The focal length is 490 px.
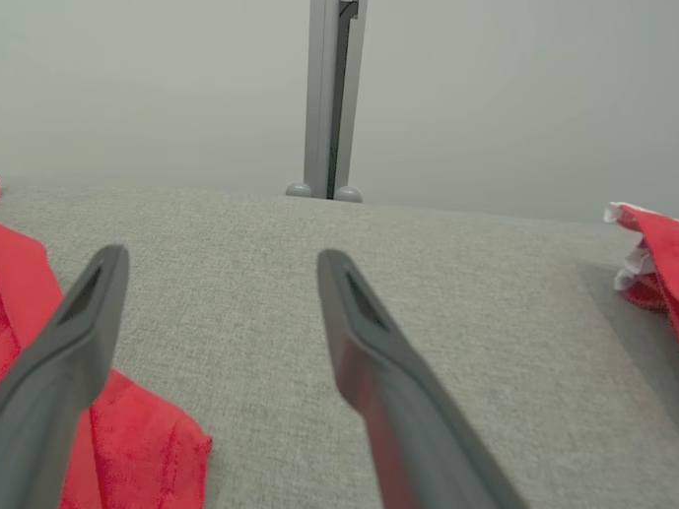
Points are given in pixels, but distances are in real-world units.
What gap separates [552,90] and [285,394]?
0.553m

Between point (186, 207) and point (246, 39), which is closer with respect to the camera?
point (186, 207)

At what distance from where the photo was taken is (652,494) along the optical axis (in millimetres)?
208

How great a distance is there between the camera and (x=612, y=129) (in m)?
0.648

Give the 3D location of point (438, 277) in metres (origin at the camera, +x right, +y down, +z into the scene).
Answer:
(0.058, 0.014, 0.318)

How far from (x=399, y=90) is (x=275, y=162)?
0.641 ft

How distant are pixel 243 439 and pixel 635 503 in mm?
147

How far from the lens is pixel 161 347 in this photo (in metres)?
0.234

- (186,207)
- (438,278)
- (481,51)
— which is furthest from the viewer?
(481,51)

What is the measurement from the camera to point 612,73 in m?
0.612

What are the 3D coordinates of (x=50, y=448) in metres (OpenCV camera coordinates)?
(-0.040, 0.027, 0.061)

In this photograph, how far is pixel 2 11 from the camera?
0.595m

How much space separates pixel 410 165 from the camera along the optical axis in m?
0.695

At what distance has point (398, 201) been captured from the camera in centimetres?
72.8

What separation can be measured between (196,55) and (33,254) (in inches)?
19.34

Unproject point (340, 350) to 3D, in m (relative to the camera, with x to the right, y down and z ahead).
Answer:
(0.000, 0.017, 0.088)

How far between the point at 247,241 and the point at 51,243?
139mm

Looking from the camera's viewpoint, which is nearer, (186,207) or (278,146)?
(186,207)

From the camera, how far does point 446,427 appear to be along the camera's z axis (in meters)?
0.072

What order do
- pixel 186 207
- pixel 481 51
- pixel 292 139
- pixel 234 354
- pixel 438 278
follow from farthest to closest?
pixel 292 139, pixel 481 51, pixel 186 207, pixel 438 278, pixel 234 354

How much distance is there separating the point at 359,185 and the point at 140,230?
1.410ft

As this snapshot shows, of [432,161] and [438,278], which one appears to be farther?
[432,161]

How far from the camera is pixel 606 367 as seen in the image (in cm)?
26.4
